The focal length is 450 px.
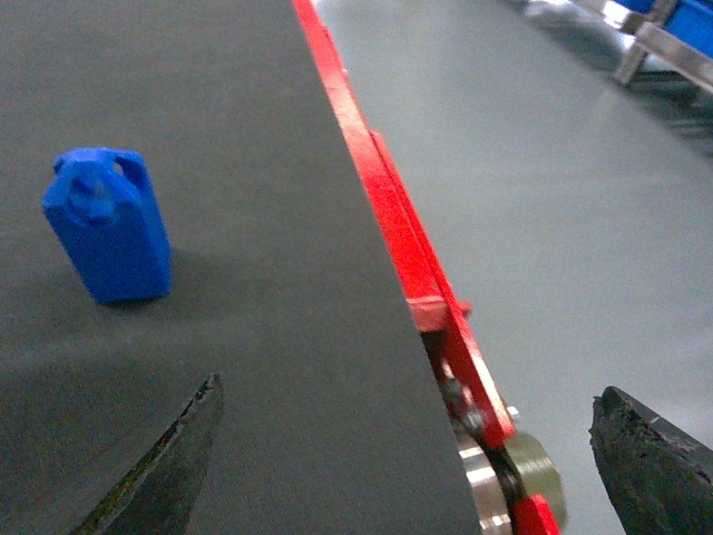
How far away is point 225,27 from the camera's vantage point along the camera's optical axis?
0.590 metres

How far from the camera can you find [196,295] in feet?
0.963

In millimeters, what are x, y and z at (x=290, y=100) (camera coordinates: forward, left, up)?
(481, 81, 193)

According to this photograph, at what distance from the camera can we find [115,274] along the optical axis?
253 millimetres

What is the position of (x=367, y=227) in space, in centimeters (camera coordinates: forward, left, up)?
(35.9, -0.2, 4.0)

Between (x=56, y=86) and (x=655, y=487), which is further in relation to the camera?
(x=56, y=86)

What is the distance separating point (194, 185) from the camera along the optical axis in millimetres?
367

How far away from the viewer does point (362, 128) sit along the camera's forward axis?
459 mm

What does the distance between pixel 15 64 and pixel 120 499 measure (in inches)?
22.61

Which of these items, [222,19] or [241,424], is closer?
[241,424]

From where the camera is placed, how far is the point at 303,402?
0.257 meters

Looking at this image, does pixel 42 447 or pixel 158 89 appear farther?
pixel 158 89

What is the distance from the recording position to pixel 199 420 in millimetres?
85

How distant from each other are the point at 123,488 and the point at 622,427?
0.090 metres

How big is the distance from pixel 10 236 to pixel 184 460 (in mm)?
315

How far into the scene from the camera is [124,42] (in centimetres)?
52.4

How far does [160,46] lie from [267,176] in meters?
0.289
